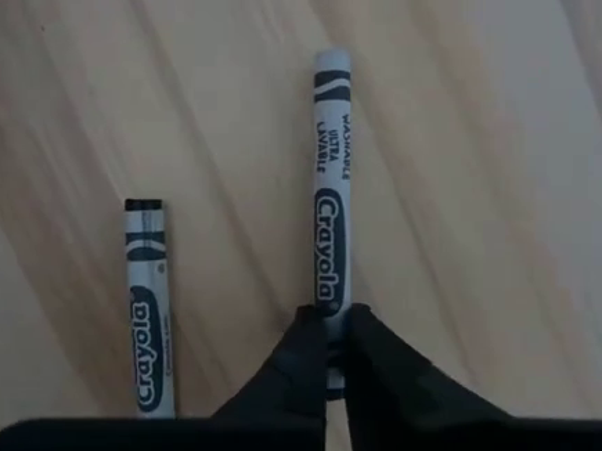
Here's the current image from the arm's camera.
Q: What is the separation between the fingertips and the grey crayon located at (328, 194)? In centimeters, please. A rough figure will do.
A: approximately 3 centimeters
